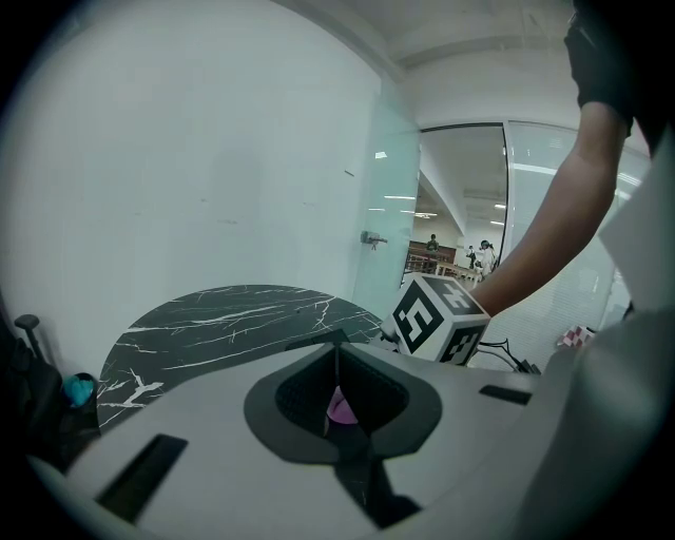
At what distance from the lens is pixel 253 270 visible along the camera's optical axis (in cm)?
71.1

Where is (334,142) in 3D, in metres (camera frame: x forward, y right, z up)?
(0.824, -0.006, 0.762)

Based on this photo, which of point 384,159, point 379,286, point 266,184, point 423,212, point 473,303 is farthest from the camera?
point 423,212

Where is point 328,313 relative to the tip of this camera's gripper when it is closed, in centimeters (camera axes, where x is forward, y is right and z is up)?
(45.7, -3.5, -11.5)

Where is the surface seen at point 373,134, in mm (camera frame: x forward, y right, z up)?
(986, 289, 1016)

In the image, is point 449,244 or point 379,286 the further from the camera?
point 449,244

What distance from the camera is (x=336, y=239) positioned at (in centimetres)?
101.8

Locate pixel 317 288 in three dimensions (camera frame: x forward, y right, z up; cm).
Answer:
(99.9, -11.4, -13.1)

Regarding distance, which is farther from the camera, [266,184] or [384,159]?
[384,159]

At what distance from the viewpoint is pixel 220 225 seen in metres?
0.57

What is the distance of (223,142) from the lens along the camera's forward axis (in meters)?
0.48

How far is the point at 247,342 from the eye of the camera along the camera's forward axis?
34.5 centimetres

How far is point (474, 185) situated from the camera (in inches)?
118.49

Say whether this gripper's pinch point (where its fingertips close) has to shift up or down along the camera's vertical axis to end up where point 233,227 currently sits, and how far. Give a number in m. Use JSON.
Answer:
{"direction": "up", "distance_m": 0.230}

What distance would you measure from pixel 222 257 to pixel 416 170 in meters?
1.88

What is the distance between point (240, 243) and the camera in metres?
0.65

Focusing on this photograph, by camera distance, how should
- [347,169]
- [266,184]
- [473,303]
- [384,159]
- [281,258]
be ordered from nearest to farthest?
[473,303], [266,184], [281,258], [347,169], [384,159]

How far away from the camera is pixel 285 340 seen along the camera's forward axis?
1.270 ft

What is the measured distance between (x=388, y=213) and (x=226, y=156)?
121.6cm

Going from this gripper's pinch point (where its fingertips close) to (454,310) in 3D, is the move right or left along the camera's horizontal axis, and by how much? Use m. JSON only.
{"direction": "right", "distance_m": 0.085}

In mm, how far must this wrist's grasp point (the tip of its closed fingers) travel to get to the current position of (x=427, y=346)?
69

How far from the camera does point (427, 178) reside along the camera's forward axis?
2.11 m

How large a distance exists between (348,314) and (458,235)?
5.12 metres

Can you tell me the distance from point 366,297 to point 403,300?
4.049ft

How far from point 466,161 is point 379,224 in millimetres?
2850

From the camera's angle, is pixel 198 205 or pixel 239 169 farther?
pixel 239 169

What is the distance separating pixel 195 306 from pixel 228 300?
4.65 inches
